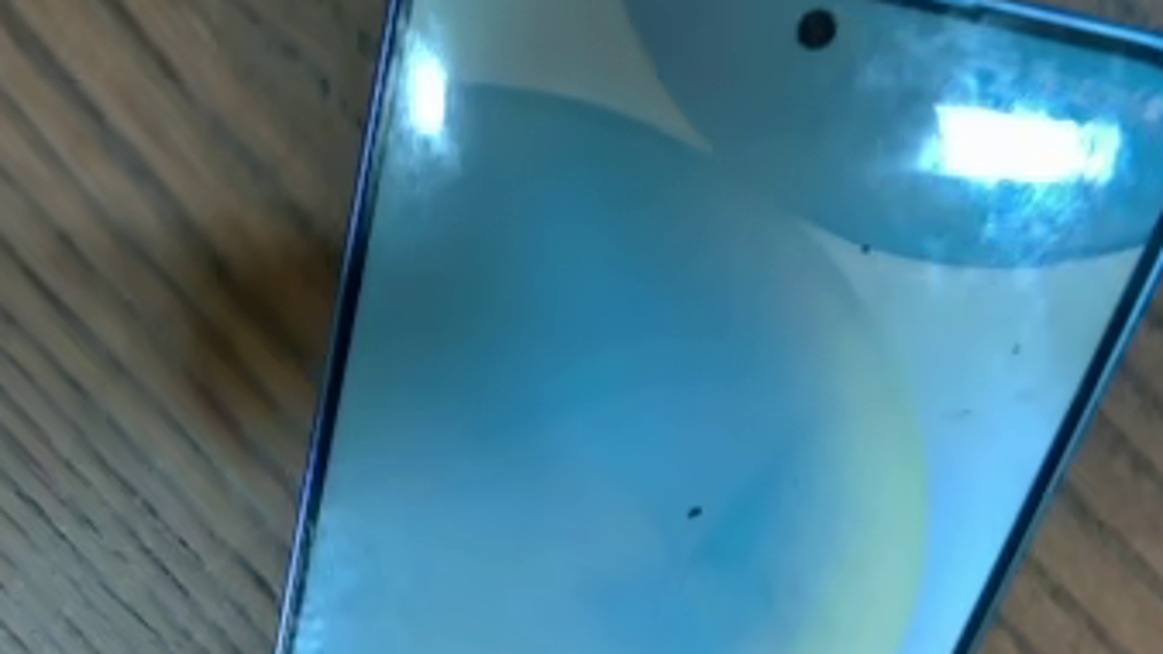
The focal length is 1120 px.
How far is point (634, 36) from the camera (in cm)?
10.0
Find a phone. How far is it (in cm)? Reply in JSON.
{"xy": [769, 208], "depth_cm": 10.5}
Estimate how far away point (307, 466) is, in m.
0.122
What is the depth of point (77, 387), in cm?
12.8
